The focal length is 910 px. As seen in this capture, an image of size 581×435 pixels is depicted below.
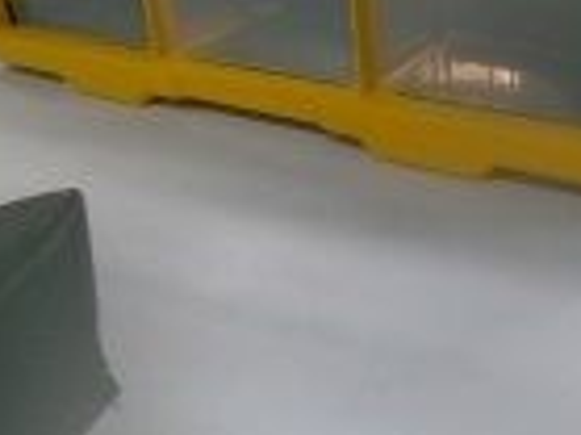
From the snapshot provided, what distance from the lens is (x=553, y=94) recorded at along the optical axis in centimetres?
32.7

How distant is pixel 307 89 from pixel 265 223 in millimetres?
77

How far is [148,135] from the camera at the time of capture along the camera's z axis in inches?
16.83

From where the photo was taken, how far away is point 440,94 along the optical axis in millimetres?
358

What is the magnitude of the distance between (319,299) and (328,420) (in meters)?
0.06

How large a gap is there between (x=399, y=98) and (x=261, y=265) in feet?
0.32

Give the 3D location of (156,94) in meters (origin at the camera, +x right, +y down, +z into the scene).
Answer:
(-0.063, -0.060, 0.453)

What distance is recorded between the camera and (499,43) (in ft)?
1.10

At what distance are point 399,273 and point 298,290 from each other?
0.108 feet

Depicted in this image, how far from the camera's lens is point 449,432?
0.23 metres

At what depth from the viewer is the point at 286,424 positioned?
0.812 ft

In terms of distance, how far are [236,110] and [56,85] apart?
117mm

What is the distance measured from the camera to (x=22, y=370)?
8.4cm

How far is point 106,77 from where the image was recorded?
46.9cm

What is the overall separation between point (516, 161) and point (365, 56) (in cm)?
7.9

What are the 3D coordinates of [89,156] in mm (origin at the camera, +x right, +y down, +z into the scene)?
(-85, -27, 415)

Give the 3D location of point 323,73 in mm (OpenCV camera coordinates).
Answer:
(15, -62, 393)

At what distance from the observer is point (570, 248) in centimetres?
29.5
